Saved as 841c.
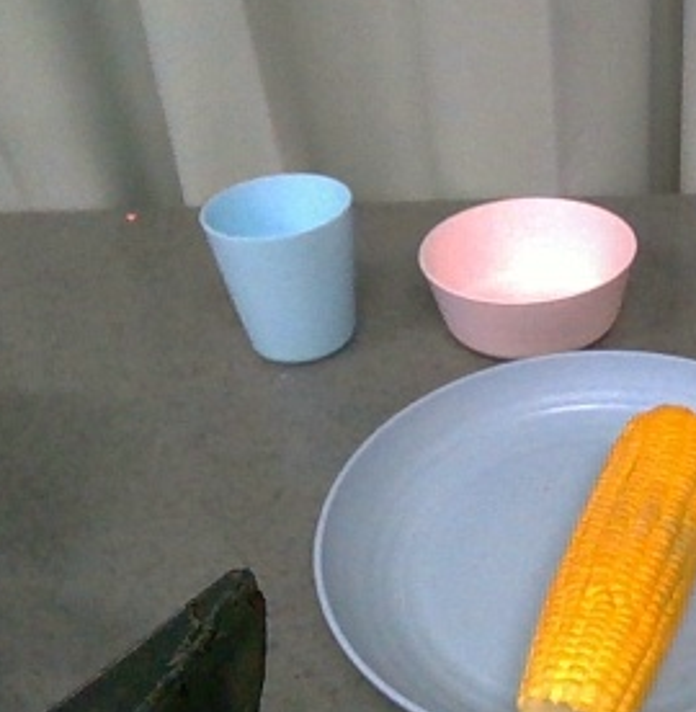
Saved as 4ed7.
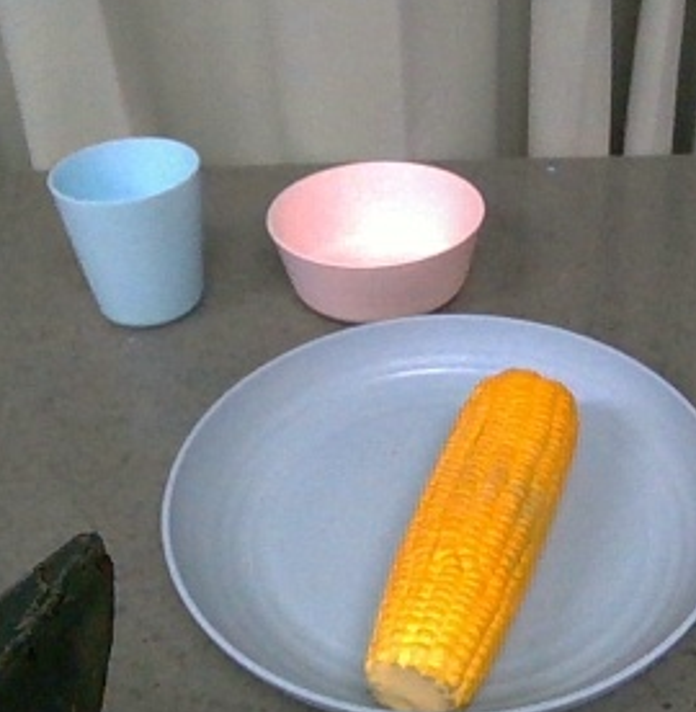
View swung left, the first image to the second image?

No

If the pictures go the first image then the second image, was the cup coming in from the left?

No

